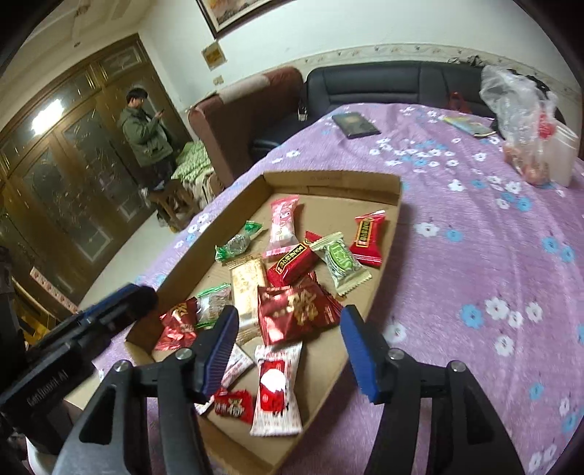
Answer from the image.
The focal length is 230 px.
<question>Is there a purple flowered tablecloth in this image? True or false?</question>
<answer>true</answer>
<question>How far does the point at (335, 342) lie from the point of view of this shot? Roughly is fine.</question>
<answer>17 centimetres</answer>
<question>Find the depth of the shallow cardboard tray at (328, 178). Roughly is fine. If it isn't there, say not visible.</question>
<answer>27 centimetres</answer>
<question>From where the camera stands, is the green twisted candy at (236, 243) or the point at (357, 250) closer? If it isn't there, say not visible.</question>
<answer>the point at (357, 250)</answer>
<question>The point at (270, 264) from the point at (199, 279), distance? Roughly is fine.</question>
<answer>10 centimetres</answer>
